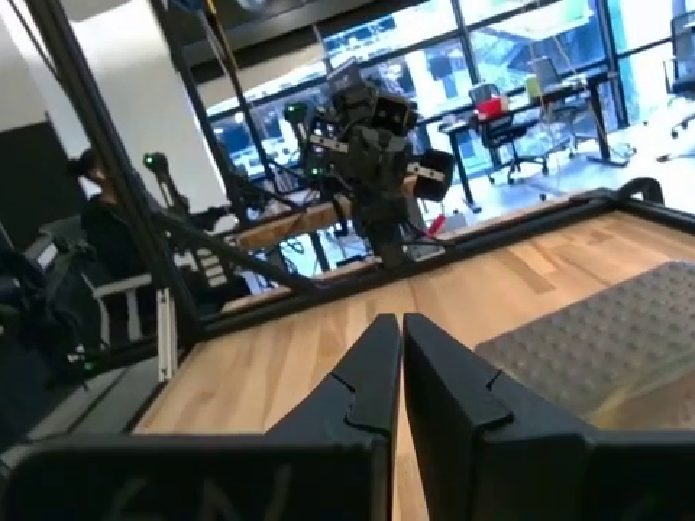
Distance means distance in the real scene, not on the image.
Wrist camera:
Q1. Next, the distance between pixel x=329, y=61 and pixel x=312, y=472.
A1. Approx. 3.97 m.

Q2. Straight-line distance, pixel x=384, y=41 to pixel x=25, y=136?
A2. Approx. 2.57 m.

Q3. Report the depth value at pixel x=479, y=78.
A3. Approx. 3.73 m.

